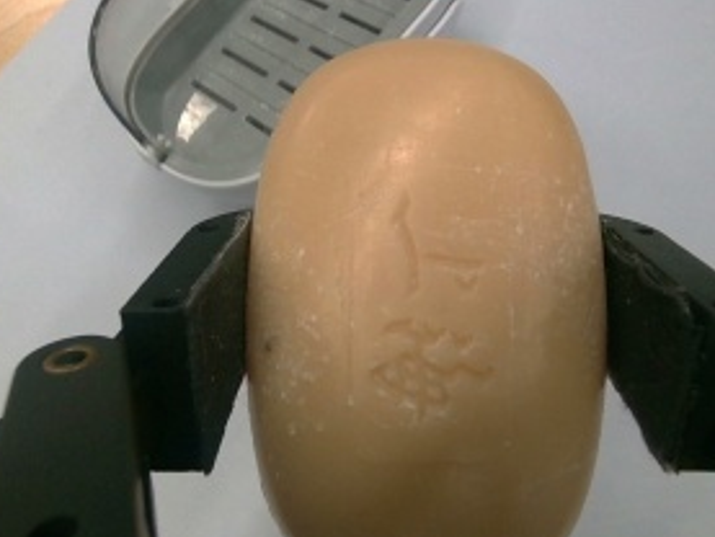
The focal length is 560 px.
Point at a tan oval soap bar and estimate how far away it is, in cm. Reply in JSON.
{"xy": [427, 285], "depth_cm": 8.0}
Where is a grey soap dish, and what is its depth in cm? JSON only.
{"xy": [215, 27], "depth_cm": 20.6}
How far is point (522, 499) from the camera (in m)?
0.08
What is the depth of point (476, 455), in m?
0.08
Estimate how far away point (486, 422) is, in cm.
7.8
